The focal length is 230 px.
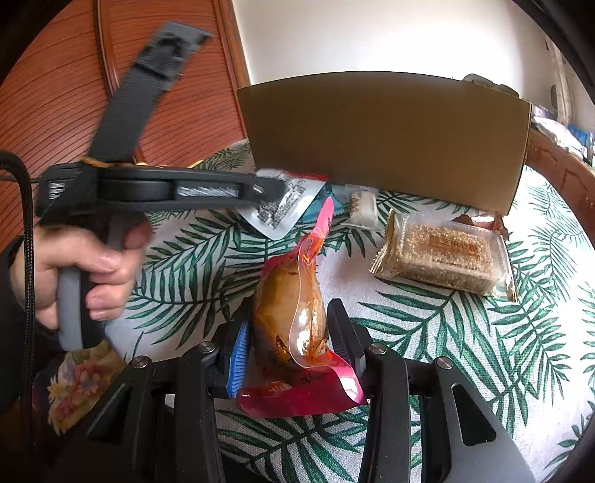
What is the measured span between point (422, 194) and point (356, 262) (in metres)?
0.11

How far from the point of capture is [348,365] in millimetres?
68

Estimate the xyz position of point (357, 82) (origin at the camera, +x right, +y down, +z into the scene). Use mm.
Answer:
(56, -138, 151)

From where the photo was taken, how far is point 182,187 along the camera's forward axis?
9.1cm

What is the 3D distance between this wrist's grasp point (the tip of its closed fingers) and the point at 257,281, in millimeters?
37

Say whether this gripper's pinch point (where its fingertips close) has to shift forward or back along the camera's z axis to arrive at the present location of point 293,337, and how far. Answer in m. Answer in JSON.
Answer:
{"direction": "back", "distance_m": 0.047}

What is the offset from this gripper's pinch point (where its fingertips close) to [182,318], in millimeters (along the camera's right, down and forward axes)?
(-75, 13, 9)

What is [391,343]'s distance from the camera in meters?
0.10

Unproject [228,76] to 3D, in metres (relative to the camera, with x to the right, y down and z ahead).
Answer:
(-0.334, -0.912, 0.948)

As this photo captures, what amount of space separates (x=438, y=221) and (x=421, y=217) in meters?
0.01

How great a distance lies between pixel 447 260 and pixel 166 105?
3.340 feet

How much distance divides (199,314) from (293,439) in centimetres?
9.8

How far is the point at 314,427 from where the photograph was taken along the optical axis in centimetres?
7.9

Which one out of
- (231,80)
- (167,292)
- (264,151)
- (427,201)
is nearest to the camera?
(167,292)

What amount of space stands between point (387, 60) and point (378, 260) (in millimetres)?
1987

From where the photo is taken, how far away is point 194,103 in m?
0.82

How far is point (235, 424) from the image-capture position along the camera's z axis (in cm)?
8.3

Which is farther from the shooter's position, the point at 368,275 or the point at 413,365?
the point at 368,275

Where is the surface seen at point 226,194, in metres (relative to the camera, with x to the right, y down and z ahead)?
(-0.031, -0.026, 0.107)

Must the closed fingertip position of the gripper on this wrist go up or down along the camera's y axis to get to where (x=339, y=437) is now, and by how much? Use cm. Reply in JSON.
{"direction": "down", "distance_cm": 4.8}

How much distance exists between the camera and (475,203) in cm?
16.6

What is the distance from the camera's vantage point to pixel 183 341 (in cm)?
12.4

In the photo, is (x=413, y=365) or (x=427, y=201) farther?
(x=427, y=201)

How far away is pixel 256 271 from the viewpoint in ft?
0.53

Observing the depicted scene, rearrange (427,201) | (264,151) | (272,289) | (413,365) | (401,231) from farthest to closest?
(264,151), (427,201), (401,231), (272,289), (413,365)

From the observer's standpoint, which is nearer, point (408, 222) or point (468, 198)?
point (408, 222)

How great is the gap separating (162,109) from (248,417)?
100.0 centimetres
